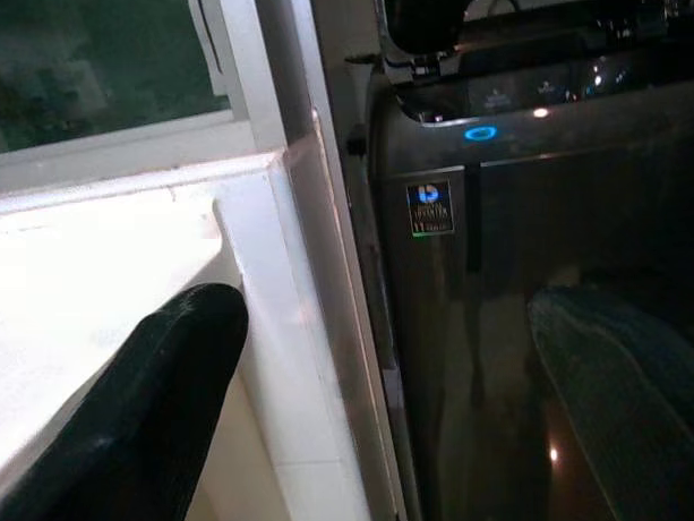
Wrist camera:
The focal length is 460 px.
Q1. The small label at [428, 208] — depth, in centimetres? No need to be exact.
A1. around 46 cm

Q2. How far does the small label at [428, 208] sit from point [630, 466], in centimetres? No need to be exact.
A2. around 41 cm

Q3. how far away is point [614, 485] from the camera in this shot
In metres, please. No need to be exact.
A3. around 0.07 m

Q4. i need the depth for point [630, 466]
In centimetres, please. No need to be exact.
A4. around 7 cm

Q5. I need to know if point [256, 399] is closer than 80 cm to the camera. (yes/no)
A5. yes

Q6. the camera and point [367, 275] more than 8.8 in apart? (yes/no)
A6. yes

